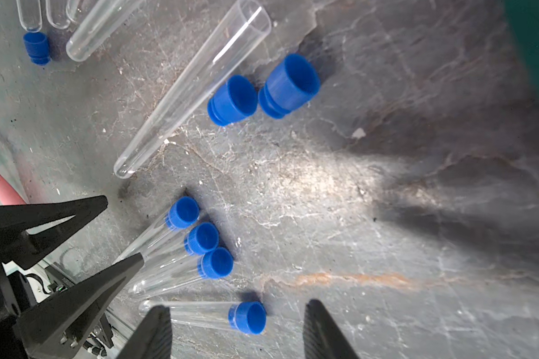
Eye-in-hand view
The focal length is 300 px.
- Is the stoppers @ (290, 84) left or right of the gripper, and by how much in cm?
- Right: 1.7 cm.
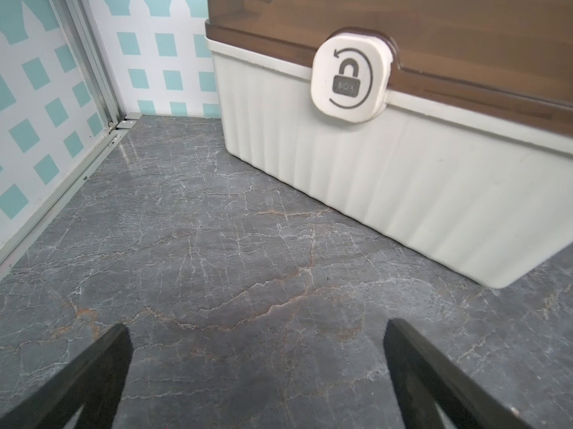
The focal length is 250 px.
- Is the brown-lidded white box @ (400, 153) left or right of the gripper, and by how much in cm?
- Right: 10.4 cm.
